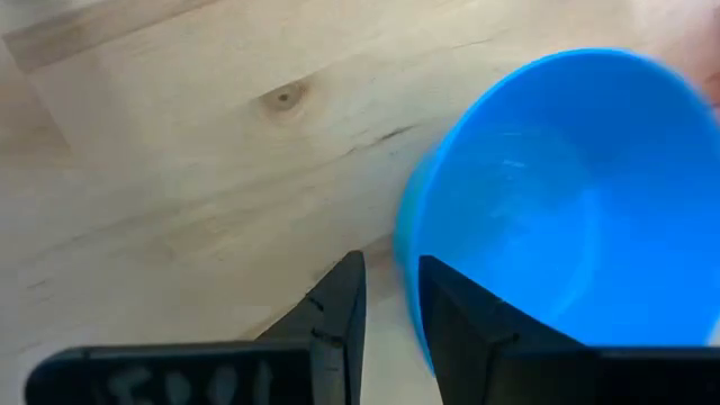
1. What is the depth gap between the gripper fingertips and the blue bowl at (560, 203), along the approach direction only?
Approximately 1.7 in.
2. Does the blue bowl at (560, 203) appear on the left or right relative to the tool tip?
For the blue bowl at (560, 203), it's right.
